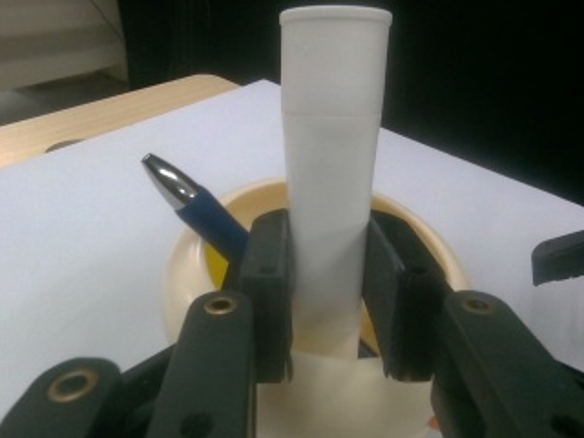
* **camera-to-blue pen at (199, 207) distance (mm):** 105
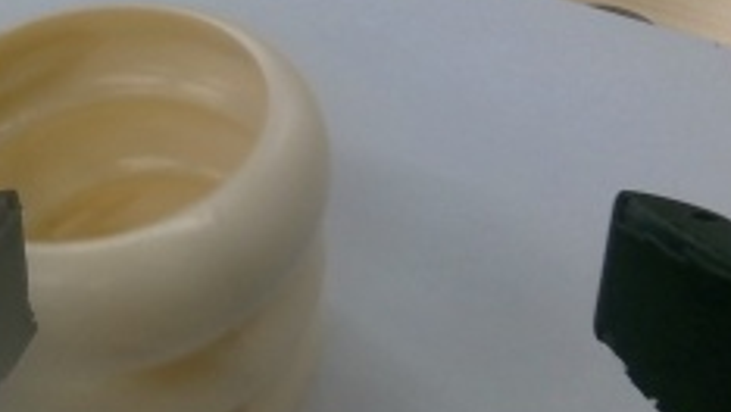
* **camera-to-cup at (107, 238) distance (mm):** 115
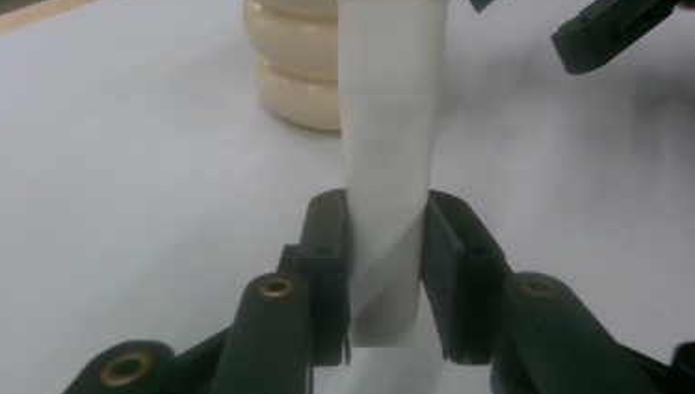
* **camera-to-white tube at (385, 151) distance (mm):** 87
